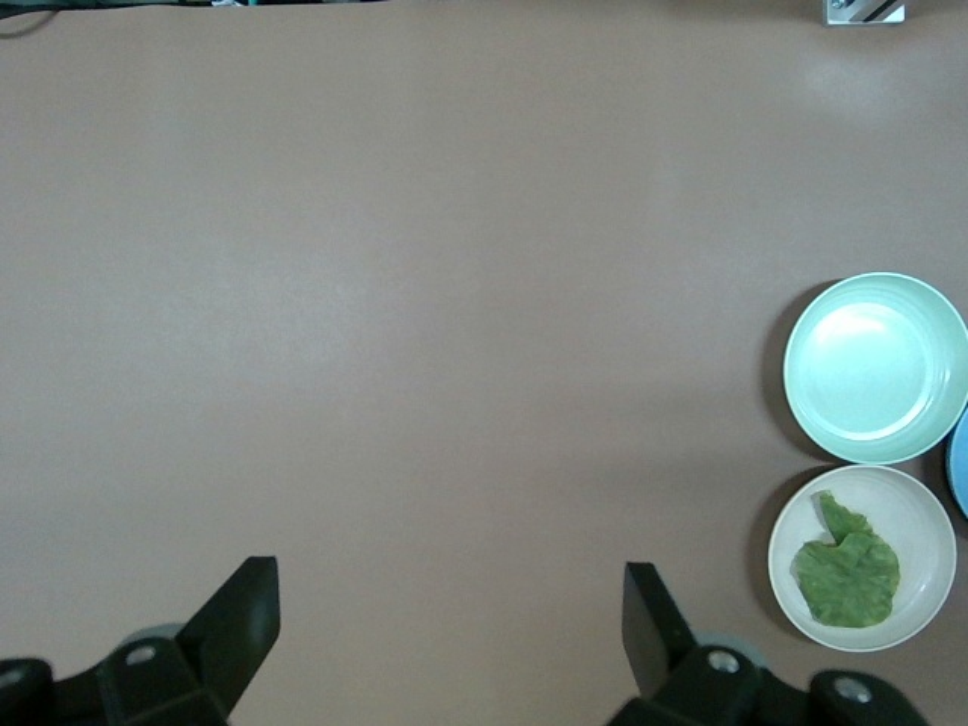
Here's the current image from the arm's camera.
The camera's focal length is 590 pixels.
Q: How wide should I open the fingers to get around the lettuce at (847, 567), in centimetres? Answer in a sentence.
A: Side to side, the width of the lettuce at (847, 567) is about 10.0 centimetres.
